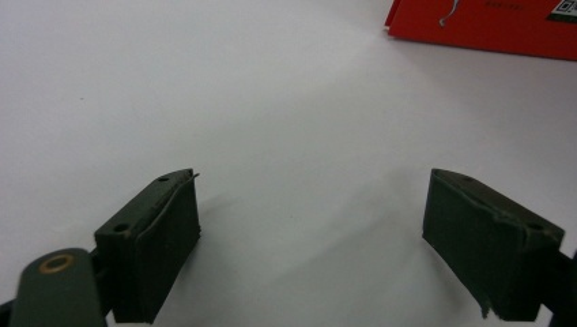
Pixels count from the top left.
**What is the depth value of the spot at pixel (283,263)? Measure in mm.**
98 mm.

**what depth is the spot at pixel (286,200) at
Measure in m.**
0.110 m.

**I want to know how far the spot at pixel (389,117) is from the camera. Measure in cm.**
13.5 cm.

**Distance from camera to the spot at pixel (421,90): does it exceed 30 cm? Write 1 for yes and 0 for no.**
0

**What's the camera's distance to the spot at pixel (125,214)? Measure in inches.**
2.5 in.

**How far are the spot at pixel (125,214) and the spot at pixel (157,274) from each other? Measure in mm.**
15 mm.

